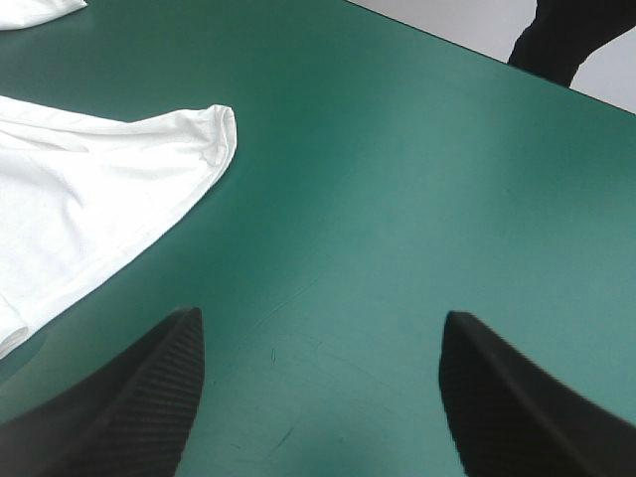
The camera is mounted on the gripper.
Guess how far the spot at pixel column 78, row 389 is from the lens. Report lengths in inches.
3.2
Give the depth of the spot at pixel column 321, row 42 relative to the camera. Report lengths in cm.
51.1
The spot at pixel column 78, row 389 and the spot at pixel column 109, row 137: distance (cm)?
41.5
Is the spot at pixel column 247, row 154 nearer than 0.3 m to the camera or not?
No
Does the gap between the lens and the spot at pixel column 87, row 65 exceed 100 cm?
No
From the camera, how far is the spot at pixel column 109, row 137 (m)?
0.456
